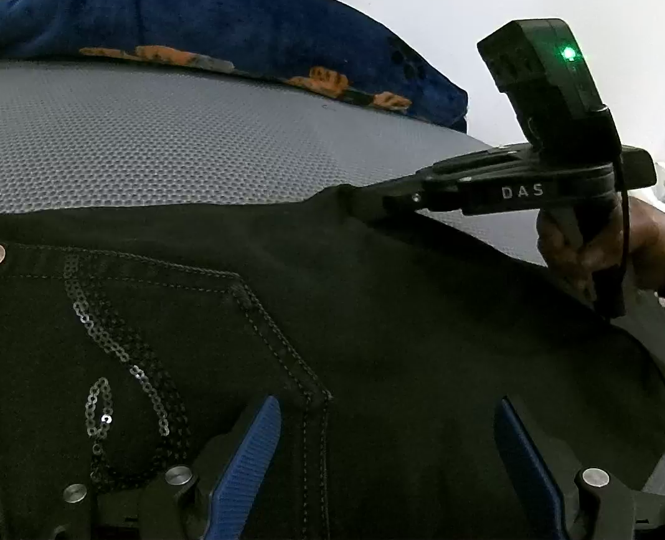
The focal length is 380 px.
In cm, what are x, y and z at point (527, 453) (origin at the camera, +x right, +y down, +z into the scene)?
(4.6, 4.4, 7.5)

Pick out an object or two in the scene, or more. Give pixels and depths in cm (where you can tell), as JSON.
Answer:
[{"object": "blue blanket", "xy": [197, 20], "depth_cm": 31.0}, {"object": "grey mesh bed cover", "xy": [135, 144]}]

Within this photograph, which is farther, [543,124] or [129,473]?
[543,124]

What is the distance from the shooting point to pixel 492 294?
22.6 centimetres

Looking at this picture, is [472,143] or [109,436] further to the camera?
[472,143]

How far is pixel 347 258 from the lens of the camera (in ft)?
0.635

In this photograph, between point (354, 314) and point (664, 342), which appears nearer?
point (354, 314)

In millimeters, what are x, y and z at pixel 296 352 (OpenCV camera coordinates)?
(-14, 31, 144)

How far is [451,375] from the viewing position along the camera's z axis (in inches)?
6.74

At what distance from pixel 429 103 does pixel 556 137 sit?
35.3 cm

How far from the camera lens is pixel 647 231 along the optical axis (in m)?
0.177

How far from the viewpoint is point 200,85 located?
1.078ft

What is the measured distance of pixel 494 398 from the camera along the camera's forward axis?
16.9cm

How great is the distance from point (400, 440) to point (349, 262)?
9.1 cm

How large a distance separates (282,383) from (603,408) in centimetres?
21.3

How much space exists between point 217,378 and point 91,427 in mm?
47

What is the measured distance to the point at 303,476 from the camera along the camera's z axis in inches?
4.38

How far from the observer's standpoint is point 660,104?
69.9 cm
